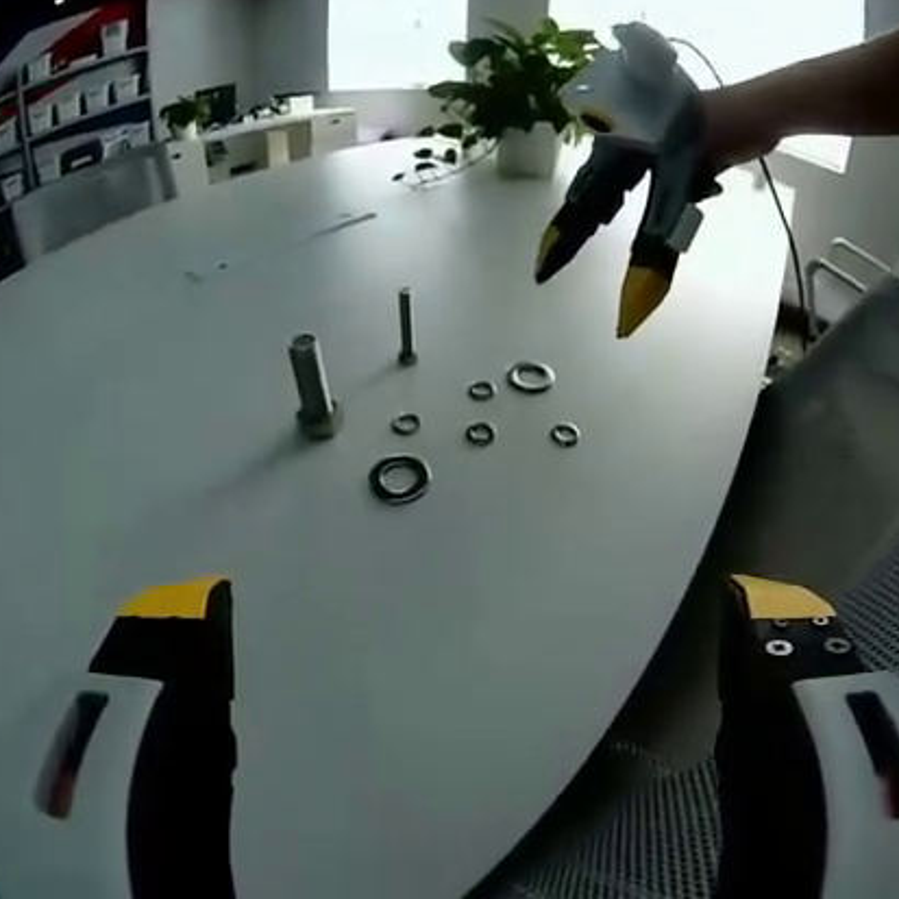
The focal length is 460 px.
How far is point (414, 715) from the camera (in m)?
0.159
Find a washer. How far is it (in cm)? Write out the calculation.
Position in the image: (401, 462)
Opposite edges: (368, 478), (432, 478)
Span in pixels = 432 - 368 = 64 px
Physical span ≈ 3.8 cm
Depth = focal length × physical span / span in pixels = 460 × 3.8 / 64 = 27.3 cm
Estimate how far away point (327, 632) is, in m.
0.188
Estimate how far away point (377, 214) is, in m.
0.674
